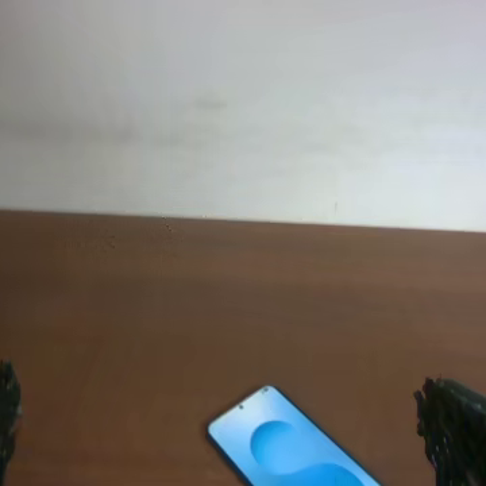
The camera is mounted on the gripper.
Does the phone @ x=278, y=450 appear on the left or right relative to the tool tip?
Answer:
right
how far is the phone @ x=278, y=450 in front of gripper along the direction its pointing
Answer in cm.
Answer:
about 16.6 centimeters
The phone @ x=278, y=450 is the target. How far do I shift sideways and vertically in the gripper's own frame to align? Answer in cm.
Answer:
right by 4.0 centimeters and down by 22.4 centimeters
